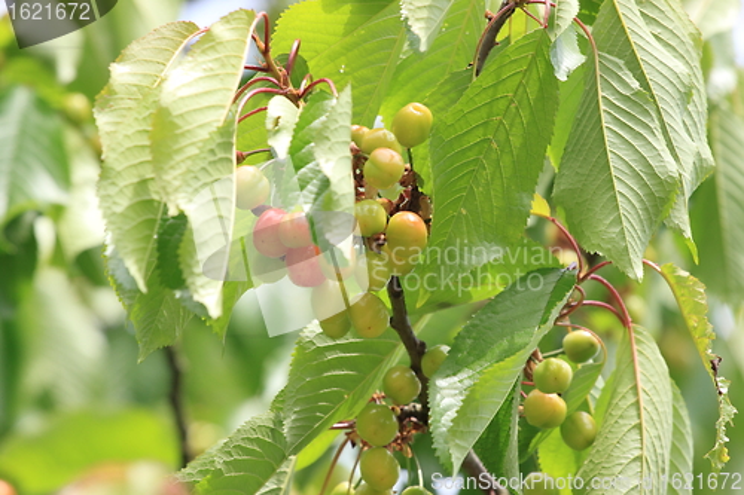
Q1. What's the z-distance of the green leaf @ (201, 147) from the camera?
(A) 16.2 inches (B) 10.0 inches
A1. (A)

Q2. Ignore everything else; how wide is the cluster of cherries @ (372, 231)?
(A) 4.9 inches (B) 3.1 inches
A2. (B)

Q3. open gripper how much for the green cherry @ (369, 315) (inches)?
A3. 0.6 inches

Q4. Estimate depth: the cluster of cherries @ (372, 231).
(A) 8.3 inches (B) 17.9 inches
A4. (B)

